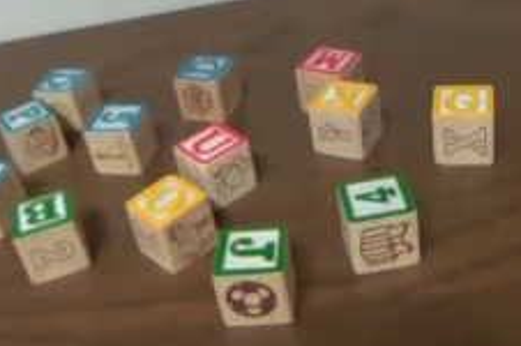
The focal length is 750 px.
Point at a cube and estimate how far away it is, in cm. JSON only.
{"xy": [376, 199], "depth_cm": 33.1}
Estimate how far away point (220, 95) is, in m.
0.45
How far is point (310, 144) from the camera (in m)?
0.43
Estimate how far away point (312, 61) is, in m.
0.45
